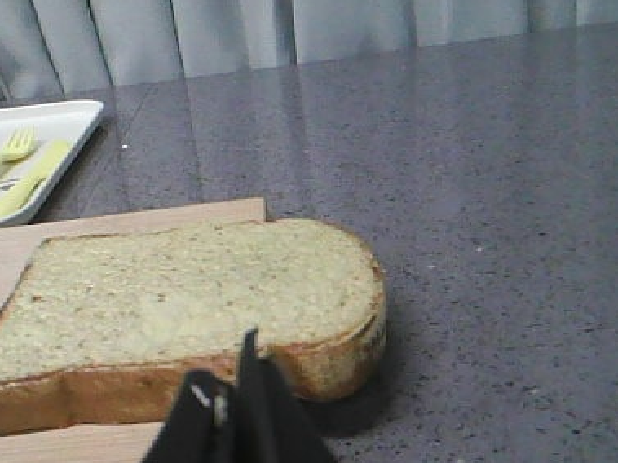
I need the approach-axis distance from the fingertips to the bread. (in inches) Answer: The bread is 5.9 inches ahead.
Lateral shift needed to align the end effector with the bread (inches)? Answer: It comes to 1.7 inches left.
